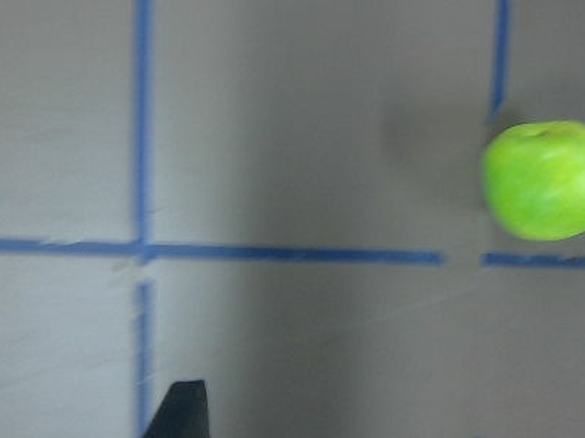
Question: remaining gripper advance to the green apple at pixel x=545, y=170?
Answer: 25.5 centimetres.

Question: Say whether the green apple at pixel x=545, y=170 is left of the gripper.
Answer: Nope.

